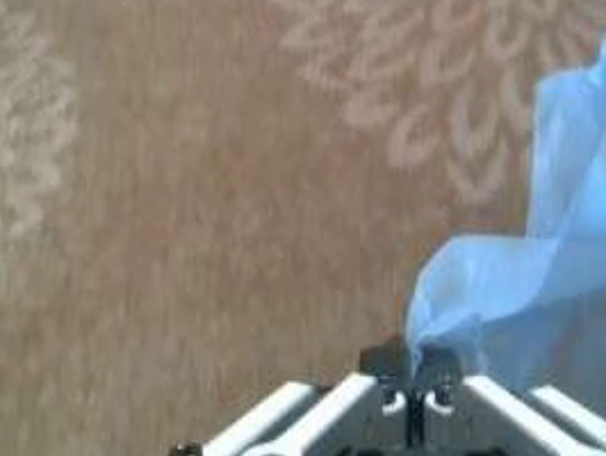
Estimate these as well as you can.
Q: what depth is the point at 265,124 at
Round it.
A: Approximately 56 centimetres.
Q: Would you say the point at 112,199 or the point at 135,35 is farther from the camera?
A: The point at 135,35.
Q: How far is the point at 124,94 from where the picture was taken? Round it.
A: Approximately 59 centimetres.
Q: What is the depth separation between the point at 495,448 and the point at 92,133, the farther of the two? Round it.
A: Approximately 45 centimetres.
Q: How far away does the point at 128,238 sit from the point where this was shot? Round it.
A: Approximately 51 centimetres.
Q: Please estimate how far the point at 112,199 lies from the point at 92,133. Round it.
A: Approximately 6 centimetres.
